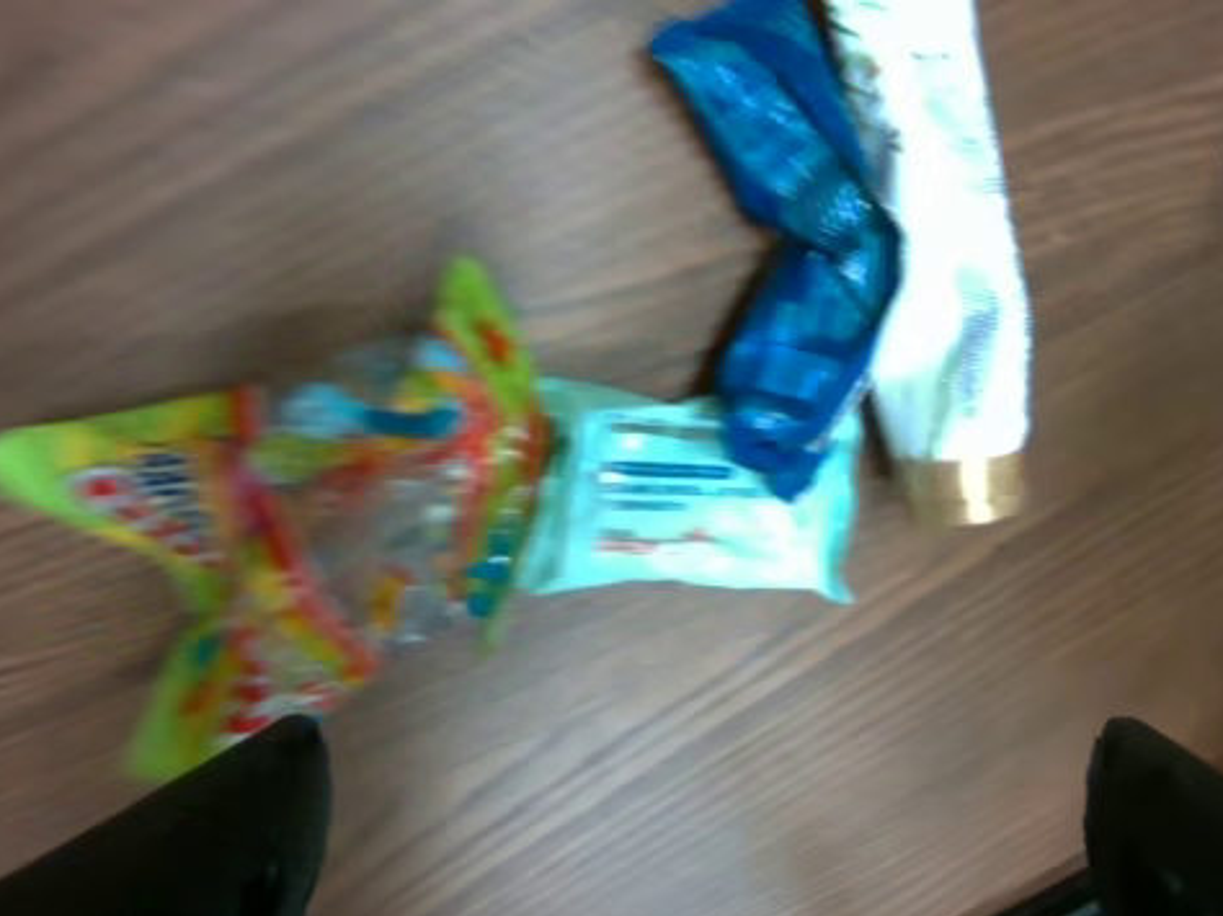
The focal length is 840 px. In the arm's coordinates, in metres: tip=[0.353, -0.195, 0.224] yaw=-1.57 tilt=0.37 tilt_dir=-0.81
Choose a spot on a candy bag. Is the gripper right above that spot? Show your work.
Candy bag: at (656, 512)
Where the gripper would land: (532, 445)
Gap right in the picture: about 0.043 m
Gap up in the picture: about -0.024 m
Picture right, in the arm's axes = (cos(yaw), sin(yaw)) = (cos(-1.57), sin(-1.57)) = (0.001, -1.000)
Picture up, in the arm's axes = (-sin(yaw), cos(yaw)) = (1.000, 0.001)
Move = gap right * picture right + gap up * picture up = 0.043 * (0.001, -1.000) + (-0.024) * (1.000, 0.001) = (-0.024, -0.043) m
New position = tip + move = (0.353, -0.195) + (-0.024, -0.043) = (0.329, -0.238) m
Length of the move = sqrt((-0.024)^2 + (-0.043)^2) = 0.049 m
Lined up (within 0.02 m)? 0.049 >= 0.02, so no
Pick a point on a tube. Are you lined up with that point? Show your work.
Tube: at (955, 344)
Where the gripper would land: (532, 445)
Gap right in the picture: about 0.152 m
Gap up in the picture: about 0.035 m
Picture right, in the arm's axes = (cos(yaw), sin(yaw)) = (cos(-1.57), sin(-1.57)) = (0.001, -1.000)
Picture up, in the arm's axes = (-sin(yaw), cos(yaw)) = (1.000, 0.001)
Move = gap right * picture right + gap up * picture up = 0.152 * (0.001, -1.000) + 0.035 * (1.000, 0.001) = (0.035, -0.152) m
New position = tip + move = (0.353, -0.195) + (0.035, -0.152) = (0.388, -0.347) m
Length of the move = sqrt(0.035^2 + (-0.152)^2) = 0.156 m
Lined up (within 0.02 m)? 0.156 >= 0.02, so no
